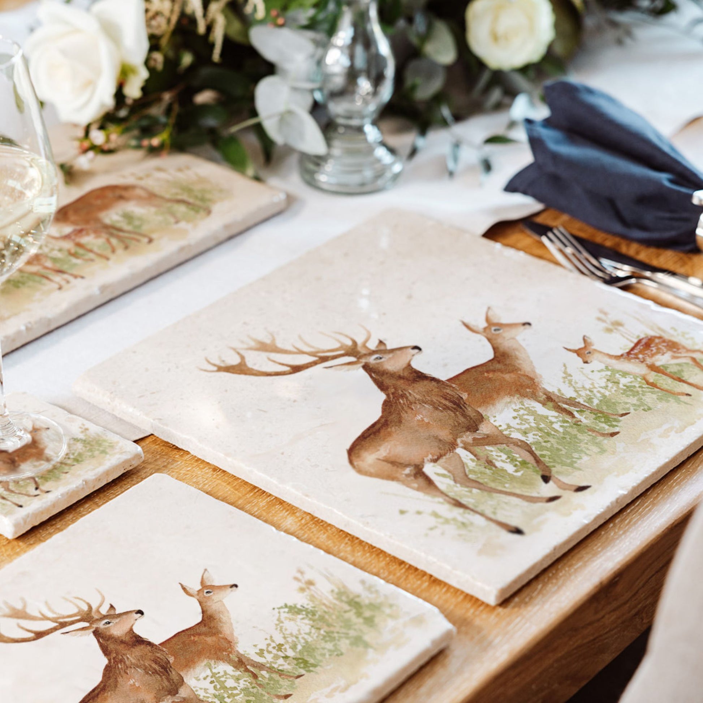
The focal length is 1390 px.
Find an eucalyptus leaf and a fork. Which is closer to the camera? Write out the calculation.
Eucalyptus leaf: at (281, 44), depth ≈ 95.7 cm
Fork: at (582, 259), depth ≈ 86.6 cm
Comparison: 86.6 < 95.7
Closer: fork
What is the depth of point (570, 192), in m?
0.918
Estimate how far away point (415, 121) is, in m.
1.066
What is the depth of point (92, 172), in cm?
96.3
